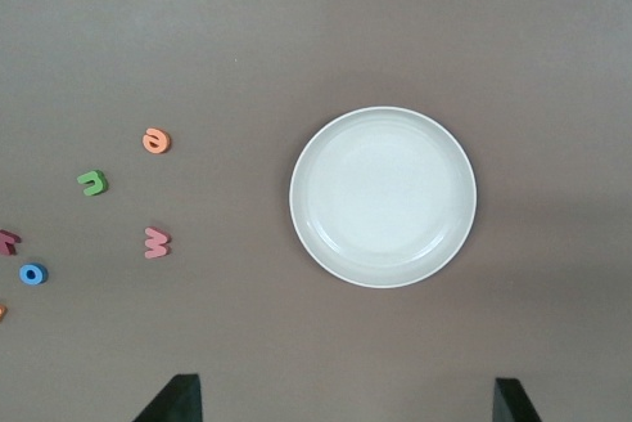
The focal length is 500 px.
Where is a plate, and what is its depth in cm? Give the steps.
Location: (383, 185)
Endpoints: (289, 197), (475, 197)
Size in pixels = 475 − 289 = 186 px
Physical size ≈ 19.8 cm
Depth = focal length × physical size ÷ size in pixels = 500 × 19.8 ÷ 186 = 53.2 cm
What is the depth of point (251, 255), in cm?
56.8
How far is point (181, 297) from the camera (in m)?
0.579
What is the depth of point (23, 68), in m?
0.512
